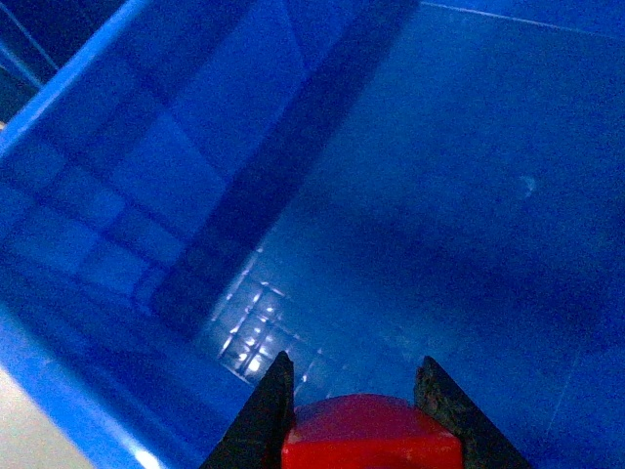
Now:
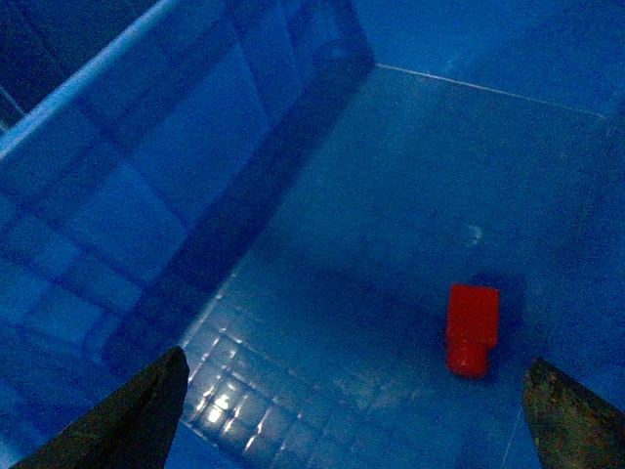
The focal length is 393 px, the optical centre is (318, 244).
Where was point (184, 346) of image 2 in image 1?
[227, 298]
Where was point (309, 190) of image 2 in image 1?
[349, 140]
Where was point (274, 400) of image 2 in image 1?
[319, 351]
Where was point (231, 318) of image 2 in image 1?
[273, 271]
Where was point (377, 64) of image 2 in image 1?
[421, 2]
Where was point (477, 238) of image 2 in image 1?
[530, 190]
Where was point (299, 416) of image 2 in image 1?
[344, 367]
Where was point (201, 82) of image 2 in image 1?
[238, 24]
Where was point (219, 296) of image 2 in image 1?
[260, 250]
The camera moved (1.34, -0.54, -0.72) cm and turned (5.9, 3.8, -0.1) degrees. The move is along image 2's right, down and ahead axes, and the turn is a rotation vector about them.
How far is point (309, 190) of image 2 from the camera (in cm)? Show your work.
Same point in image 1: (349, 140)
Lens distortion: small
With the camera's turn undone = (349, 140) rotated by (-5.9, -3.8, 0.1) degrees = (323, 183)
Disparity in x = 323 - 309 = 14 px
Pixels from centre = 323 - 318 = 5 px
Depth = (focal length * move right - pixels from centre * move ahead) / disparity = (393 * 1.34 - 5 * (-0.72)) / 14 = (526.62 - (-3.6)) / 14 = 530.22 / 14 = 37.9 cm
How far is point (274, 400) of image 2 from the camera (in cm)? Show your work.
Same point in image 1: (319, 351)
Lens distortion: small
With the camera's turn undone = (319, 351) rotated by (-5.9, -3.8, 0.1) degrees = (292, 396)
Disparity in x = 292 - 274 = 18 px
Pixels from centre = 292 - 318 = -26 px
Depth = (focal length * move right - pixels from centre * move ahead) / disparity = (393 * 1.34 - (-26) * (-0.72)) / 18 = (526.62 - 18.72) / 18 = 507.9 / 18 = 28.2 cm
